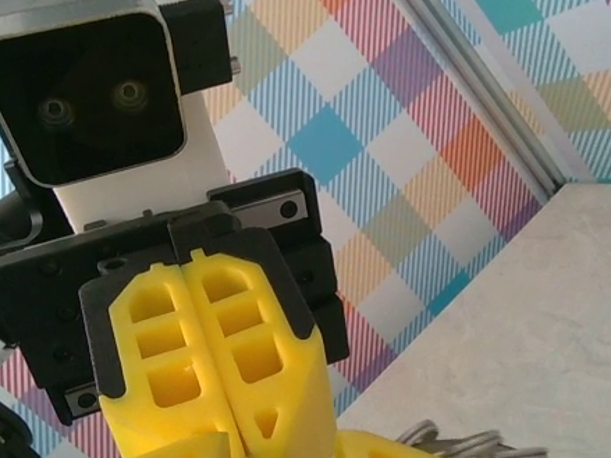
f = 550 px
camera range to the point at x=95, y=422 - 756 mm
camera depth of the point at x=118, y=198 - 164 mm
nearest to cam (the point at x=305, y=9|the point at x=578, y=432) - the point at x=578, y=432
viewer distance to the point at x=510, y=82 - 840 mm
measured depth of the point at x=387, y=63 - 837 mm
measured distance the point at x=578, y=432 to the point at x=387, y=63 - 558 mm
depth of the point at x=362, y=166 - 840 mm
